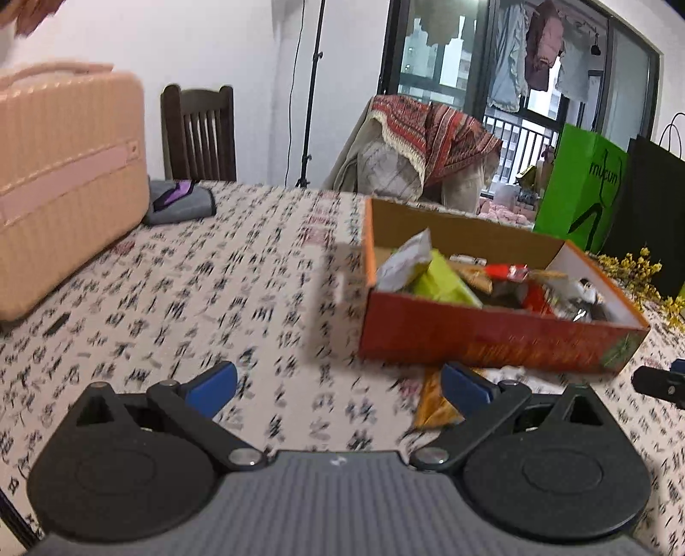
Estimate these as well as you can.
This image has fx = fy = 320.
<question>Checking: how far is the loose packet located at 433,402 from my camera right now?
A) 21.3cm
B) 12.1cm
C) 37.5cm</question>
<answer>A) 21.3cm</answer>
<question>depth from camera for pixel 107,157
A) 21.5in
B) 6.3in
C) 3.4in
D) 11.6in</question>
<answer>D) 11.6in</answer>
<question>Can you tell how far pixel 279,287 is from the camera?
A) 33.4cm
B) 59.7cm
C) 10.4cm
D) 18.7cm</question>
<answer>A) 33.4cm</answer>
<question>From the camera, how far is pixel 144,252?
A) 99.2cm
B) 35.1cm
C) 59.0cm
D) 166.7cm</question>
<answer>B) 35.1cm</answer>
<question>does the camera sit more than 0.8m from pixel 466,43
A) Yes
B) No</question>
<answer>A) Yes</answer>
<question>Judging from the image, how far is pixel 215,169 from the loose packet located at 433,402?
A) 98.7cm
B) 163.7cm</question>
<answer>A) 98.7cm</answer>
